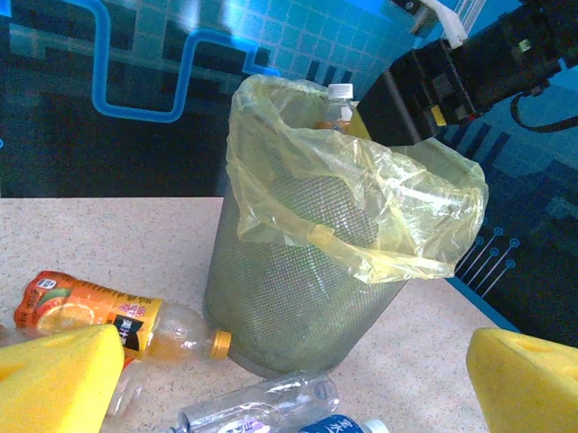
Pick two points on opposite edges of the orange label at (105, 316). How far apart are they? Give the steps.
Real size ≈ 12.1 cm
Opposite edges: (23, 295), (152, 329)
Size in pixels = √((152 - 23)² + (329 - 295)²) = 133 px
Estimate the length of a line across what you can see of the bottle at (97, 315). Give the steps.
Real size ≈ 20.1 cm
Opposite edges: (23, 296), (228, 349)
Size in pixels = √((228 - 23)² + (349 - 296)²) = 212 px
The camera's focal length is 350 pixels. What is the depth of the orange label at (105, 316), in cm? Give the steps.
Distance = focal length × real size / size in pixels = 350 × 12.1 / 133 = 31.8 cm
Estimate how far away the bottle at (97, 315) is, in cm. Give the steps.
Distance = focal length × real size / size in pixels = 350 × 20.1 / 212 = 33.2 cm
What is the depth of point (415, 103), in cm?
26.0
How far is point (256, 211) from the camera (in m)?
0.283
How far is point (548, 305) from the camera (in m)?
0.645
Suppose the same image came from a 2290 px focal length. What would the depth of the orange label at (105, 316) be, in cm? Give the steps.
Distance = focal length × real size / size in pixels = 2290 × 12.1 / 133 = 208.3 cm
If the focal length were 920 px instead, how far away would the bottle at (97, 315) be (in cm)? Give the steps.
Distance = focal length × real size / size in pixels = 920 × 20.1 / 212 = 87.2 cm
